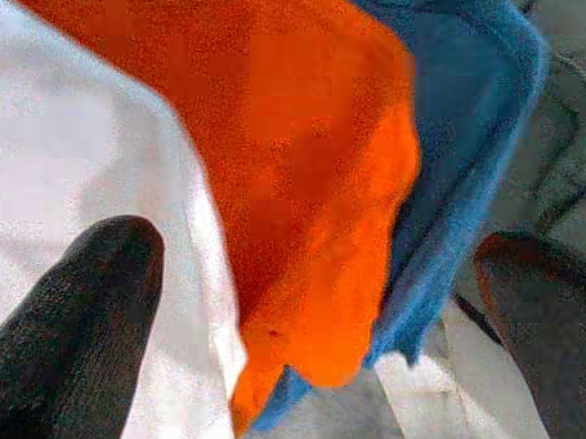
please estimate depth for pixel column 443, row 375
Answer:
0.93 m.
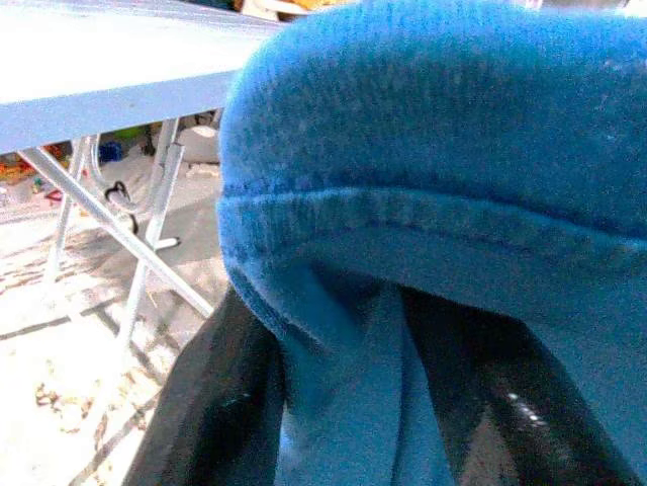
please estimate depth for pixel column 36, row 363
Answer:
0.92 m.
